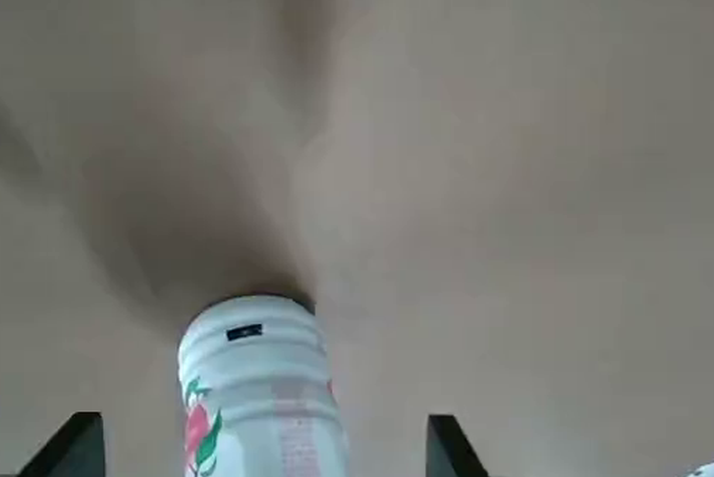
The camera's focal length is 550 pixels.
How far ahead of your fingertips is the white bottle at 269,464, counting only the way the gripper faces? About 1.0 in.
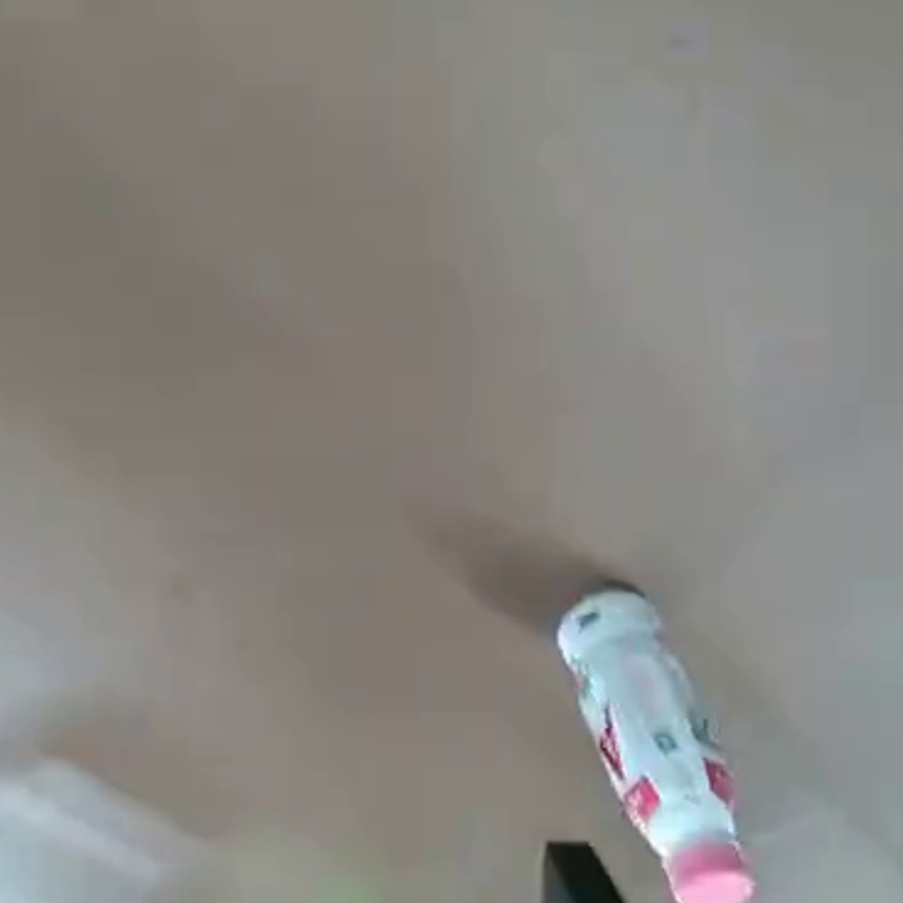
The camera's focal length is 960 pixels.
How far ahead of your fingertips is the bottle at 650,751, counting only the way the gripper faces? About 14.8 in.
